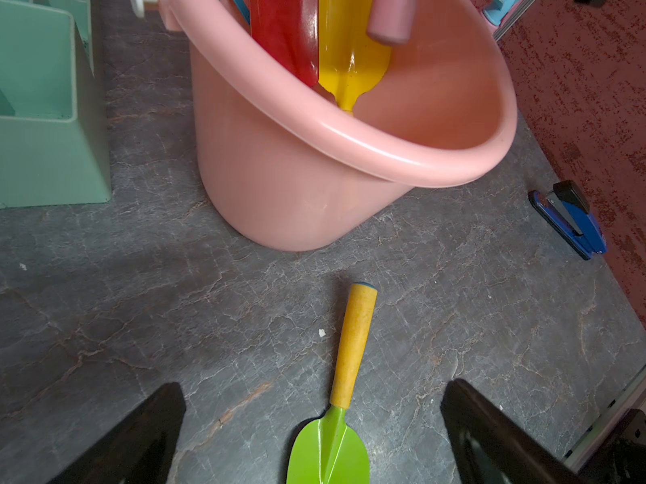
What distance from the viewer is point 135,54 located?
0.280 metres

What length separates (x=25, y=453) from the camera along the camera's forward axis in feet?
0.513

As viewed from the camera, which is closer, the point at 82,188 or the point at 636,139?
the point at 82,188

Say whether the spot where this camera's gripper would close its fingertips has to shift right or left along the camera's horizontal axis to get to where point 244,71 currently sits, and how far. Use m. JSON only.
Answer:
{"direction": "left", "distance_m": 0.024}

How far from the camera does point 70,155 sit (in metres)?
0.168

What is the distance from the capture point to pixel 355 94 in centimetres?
24.5

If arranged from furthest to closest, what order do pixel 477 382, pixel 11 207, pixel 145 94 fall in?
pixel 477 382, pixel 145 94, pixel 11 207

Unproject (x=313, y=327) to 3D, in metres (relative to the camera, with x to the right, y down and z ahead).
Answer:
(-0.010, 0.076, 0.260)

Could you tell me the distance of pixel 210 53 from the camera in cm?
9.3

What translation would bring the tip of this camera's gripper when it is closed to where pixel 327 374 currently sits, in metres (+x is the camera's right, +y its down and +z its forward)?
(0.007, 0.064, 0.155)

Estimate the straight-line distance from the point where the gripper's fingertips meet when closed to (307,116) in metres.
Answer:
0.091

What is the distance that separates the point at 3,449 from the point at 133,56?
0.323 meters

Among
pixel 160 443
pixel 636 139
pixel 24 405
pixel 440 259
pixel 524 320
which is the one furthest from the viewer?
pixel 636 139

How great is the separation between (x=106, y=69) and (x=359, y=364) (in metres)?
0.360

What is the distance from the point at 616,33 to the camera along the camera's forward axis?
0.531 metres

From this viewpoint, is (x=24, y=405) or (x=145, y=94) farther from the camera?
(x=145, y=94)

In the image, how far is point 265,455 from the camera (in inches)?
8.19

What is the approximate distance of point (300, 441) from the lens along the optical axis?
217 millimetres

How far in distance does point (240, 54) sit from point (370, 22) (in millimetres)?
91

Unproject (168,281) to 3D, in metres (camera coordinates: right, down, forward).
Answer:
(-0.128, 0.031, 0.220)

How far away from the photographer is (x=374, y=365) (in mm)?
274

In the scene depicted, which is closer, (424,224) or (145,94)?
(145,94)

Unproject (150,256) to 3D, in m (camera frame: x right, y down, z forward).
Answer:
(-0.143, 0.011, 0.221)

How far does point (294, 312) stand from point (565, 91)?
0.748 m

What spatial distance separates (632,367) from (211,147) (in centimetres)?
70.1

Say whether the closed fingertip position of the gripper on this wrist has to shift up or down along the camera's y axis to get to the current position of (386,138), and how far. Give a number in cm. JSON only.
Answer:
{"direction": "up", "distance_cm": 8.8}

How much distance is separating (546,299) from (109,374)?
55.5 cm
